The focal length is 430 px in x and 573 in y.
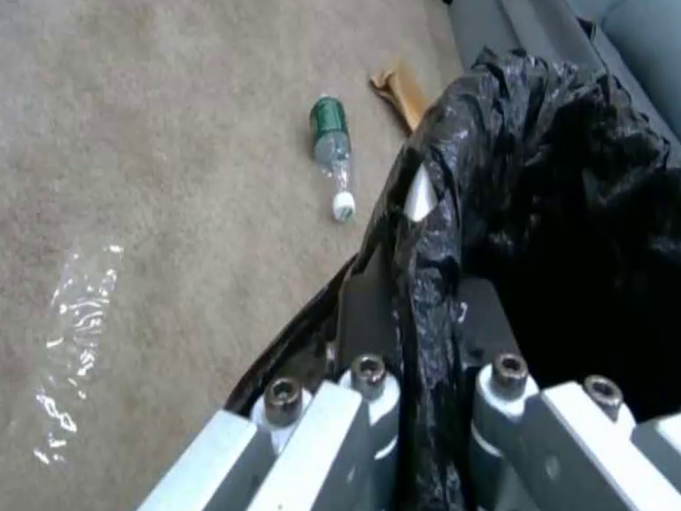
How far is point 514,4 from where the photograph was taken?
1124mm

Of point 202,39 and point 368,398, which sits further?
point 202,39

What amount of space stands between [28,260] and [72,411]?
113 mm

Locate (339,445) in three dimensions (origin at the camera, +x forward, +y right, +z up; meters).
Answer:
(0.070, 0.000, -0.024)

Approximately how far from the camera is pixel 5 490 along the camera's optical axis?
12.45 inches

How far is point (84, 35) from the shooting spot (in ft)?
1.783

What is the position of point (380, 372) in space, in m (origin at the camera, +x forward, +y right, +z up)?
(0.086, 0.008, -0.018)

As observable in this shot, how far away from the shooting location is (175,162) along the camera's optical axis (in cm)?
53.3

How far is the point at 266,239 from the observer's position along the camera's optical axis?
55.7cm

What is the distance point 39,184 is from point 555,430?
1.610 ft

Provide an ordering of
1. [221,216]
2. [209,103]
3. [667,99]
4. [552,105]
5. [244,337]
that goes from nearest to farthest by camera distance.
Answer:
[552,105] < [244,337] < [221,216] < [209,103] < [667,99]

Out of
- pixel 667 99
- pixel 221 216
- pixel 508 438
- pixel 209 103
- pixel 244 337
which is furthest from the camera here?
pixel 667 99

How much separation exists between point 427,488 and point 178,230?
1.500ft

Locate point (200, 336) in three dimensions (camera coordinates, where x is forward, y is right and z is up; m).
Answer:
(0.448, -0.143, -0.062)

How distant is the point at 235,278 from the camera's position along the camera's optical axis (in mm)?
504

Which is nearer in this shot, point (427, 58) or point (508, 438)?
point (508, 438)

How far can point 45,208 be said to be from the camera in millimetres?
422

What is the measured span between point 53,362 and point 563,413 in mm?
410

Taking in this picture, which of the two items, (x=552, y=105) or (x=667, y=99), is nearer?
(x=552, y=105)

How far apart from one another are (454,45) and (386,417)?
1.438m

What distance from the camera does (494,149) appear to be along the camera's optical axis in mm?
148

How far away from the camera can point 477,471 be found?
8.6 centimetres

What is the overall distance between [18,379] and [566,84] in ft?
1.342
